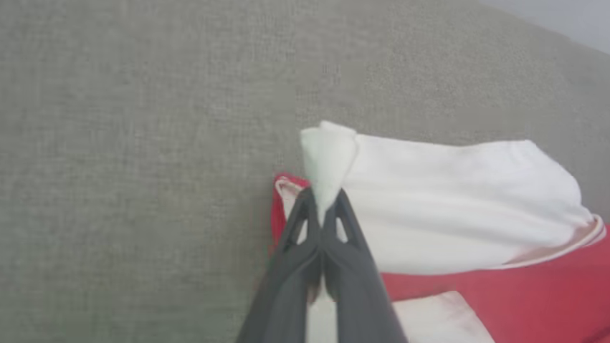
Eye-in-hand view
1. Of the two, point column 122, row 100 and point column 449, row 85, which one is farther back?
point column 449, row 85
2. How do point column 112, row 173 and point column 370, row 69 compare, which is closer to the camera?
point column 112, row 173
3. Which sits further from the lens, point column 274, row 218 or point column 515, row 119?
point column 515, row 119
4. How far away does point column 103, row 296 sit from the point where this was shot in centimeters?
16.2
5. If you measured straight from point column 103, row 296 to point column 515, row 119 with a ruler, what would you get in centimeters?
32.7
